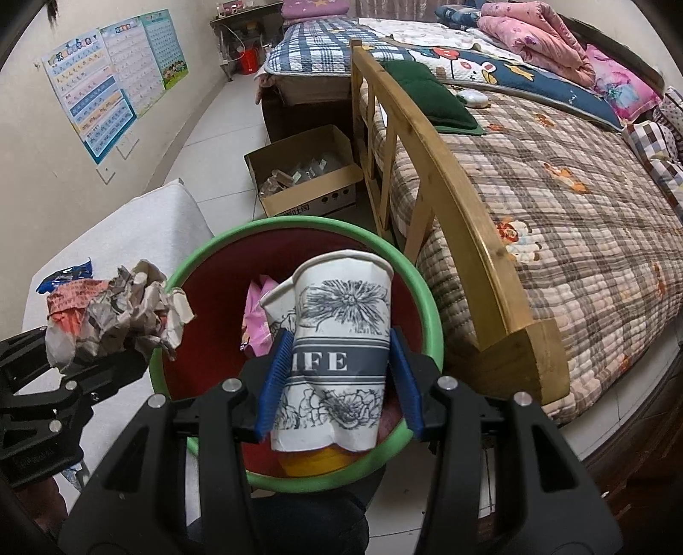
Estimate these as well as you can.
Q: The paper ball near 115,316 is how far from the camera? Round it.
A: 9 cm.
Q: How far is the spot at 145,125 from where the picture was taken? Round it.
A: 92 cm.
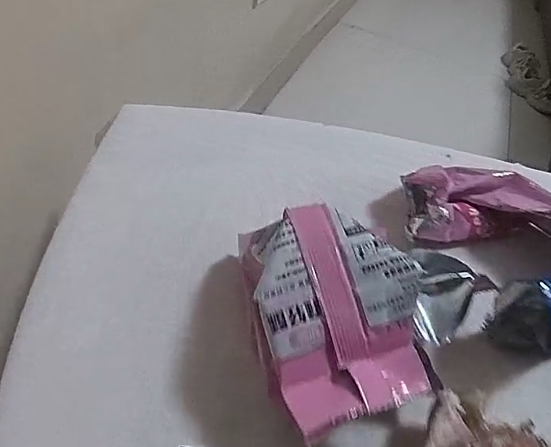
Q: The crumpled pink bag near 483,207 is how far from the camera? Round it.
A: 29 cm.
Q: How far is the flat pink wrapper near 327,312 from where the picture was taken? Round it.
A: 18 cm.
